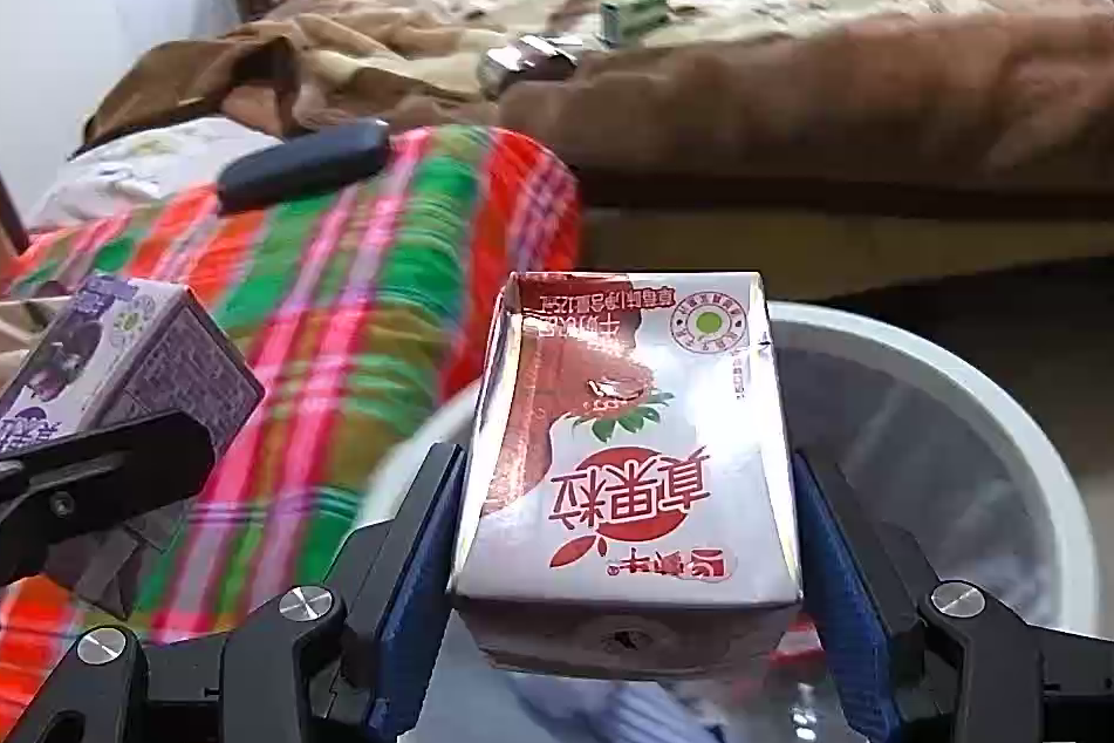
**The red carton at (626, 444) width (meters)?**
0.049 m

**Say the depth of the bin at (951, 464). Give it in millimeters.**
245 mm

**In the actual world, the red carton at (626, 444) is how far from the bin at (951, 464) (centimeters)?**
18.6 cm

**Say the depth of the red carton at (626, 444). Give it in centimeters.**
11.2 cm

